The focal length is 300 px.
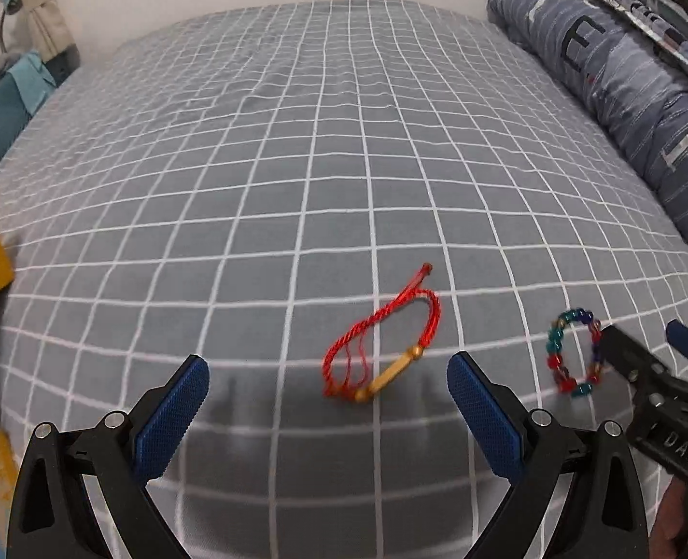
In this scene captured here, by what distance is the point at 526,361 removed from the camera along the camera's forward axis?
15.2 centimetres

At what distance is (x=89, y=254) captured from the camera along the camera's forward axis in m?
0.19

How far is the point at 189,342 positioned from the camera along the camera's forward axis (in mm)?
155

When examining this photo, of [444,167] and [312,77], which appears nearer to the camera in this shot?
[444,167]

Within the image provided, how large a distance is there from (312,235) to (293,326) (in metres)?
0.07

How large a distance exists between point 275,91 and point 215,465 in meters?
0.41

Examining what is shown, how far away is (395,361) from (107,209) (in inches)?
11.37

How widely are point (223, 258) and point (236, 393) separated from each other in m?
0.09

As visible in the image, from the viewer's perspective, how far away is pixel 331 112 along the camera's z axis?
0.994ft

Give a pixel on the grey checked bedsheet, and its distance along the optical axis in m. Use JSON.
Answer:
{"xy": [329, 163], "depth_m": 0.247}

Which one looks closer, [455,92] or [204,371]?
[204,371]

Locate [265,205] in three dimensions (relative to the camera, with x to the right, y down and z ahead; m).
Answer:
(-0.060, -0.056, 0.217)

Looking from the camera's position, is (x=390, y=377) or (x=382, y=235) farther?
(x=382, y=235)

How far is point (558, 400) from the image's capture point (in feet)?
0.45

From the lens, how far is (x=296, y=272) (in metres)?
0.18

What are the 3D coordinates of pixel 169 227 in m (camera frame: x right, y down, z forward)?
(-0.138, -0.042, 0.204)

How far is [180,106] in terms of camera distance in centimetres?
33.2

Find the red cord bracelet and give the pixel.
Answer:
(380, 342)

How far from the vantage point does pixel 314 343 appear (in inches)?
6.25
